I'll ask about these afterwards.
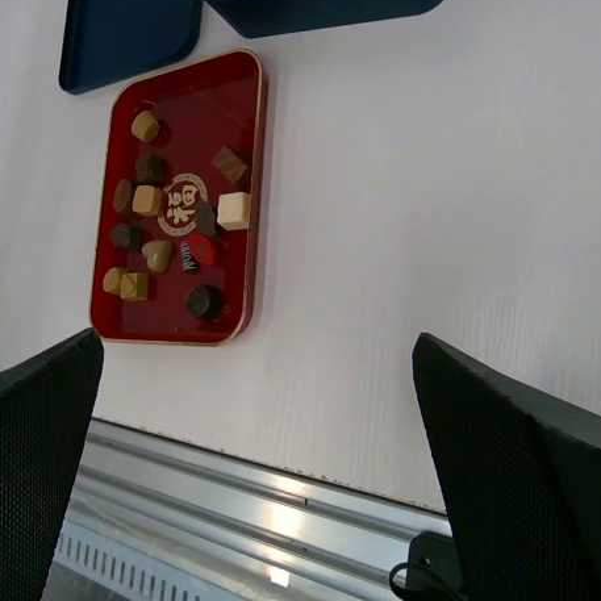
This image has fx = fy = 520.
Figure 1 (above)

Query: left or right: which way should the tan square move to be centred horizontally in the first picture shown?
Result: Right.
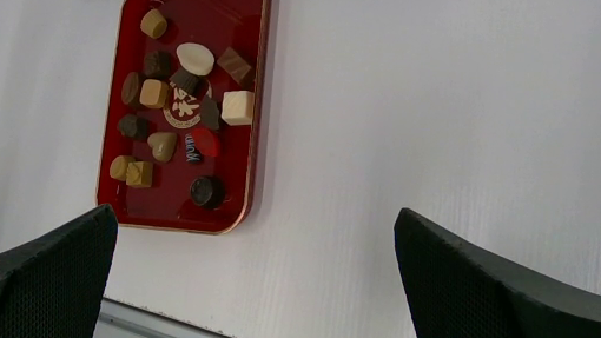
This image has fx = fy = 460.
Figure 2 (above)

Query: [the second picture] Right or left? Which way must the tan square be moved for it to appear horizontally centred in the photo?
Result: Right.
